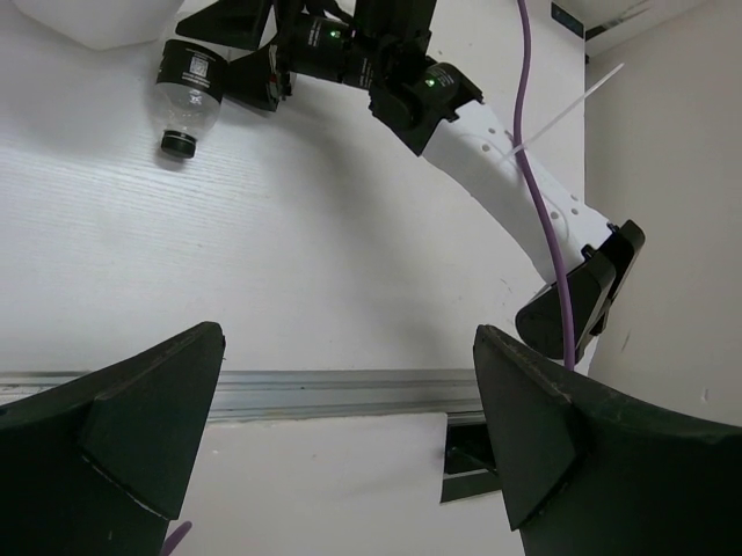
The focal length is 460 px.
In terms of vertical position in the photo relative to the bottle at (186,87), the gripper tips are further down.
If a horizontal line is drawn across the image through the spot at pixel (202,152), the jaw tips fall below it.
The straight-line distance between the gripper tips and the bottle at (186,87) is 38.6 centimeters.
